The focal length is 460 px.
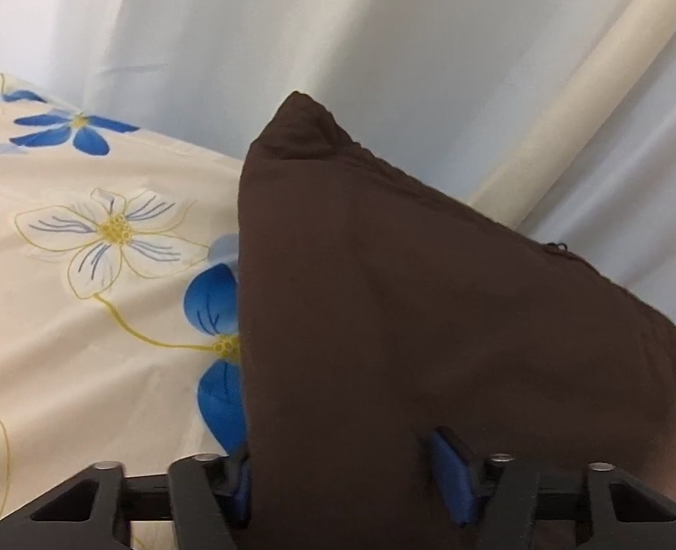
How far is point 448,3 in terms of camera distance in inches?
13.54

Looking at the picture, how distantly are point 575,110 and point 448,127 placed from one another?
0.126 m

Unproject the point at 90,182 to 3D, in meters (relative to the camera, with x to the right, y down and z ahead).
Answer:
(-0.152, -0.061, 0.248)

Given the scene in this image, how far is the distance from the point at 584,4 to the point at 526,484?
42.9 cm

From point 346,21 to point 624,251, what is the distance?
1.352ft

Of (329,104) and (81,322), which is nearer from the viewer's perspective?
(81,322)

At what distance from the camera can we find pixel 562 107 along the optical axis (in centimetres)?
36.1

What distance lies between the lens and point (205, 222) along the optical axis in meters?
0.261

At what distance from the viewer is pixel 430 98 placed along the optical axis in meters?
0.406

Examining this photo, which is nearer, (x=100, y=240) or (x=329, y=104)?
(x=100, y=240)

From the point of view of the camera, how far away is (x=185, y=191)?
278mm

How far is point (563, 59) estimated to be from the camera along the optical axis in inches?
14.08

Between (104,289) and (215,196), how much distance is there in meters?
0.114

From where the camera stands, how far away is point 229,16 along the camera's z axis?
0.348 metres

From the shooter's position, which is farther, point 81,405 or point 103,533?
point 81,405

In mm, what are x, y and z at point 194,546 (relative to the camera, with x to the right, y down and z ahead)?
(-24, 43, 62)

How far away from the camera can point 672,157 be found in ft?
1.304

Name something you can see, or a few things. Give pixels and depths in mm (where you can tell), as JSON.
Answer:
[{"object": "large dark brown garment", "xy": [412, 321]}, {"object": "floral bedsheet", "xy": [14, 303], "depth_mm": 162}]
